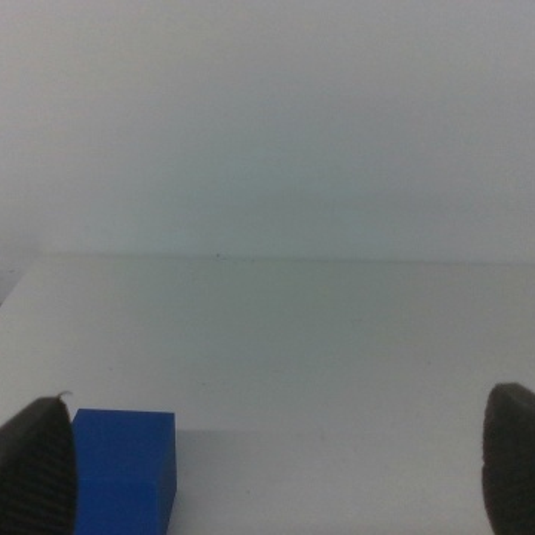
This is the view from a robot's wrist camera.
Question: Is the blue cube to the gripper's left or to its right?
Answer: left

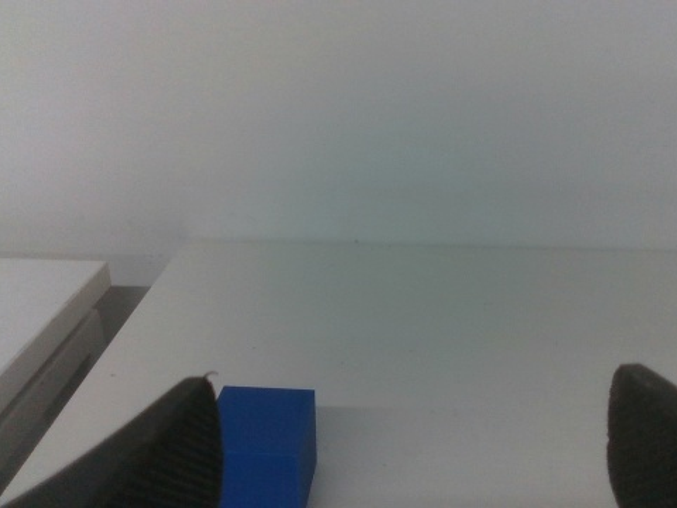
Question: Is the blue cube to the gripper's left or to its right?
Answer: left

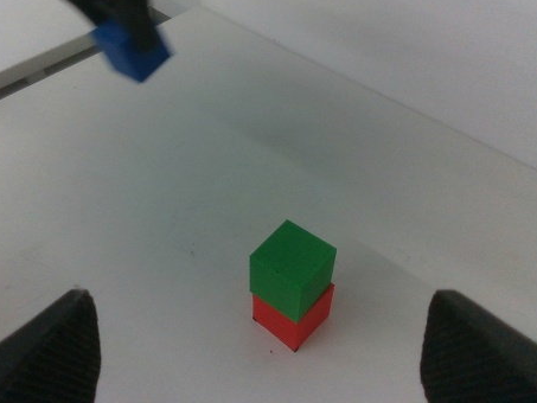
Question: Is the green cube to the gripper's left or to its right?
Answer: right

